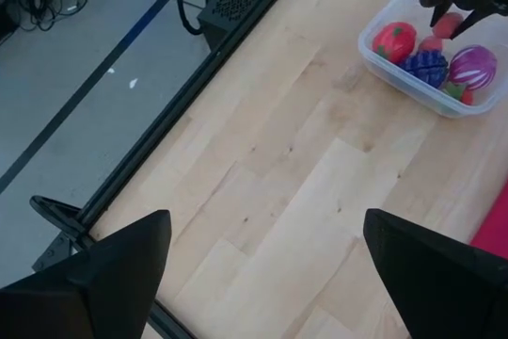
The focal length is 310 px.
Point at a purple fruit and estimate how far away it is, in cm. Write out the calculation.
Pixel: (472, 67)
Edges: (466, 84), (482, 47)
Apparent span = √((482 - 466)² + (84 - 47)²) = 40 px
True span ≈ 4.8 cm
Distance = focal length · true span / apparent span = 310 · 4.8 / 40 = 37.2 cm
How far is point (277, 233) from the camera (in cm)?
38.2
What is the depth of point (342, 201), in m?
0.379
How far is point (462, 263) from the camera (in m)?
0.066
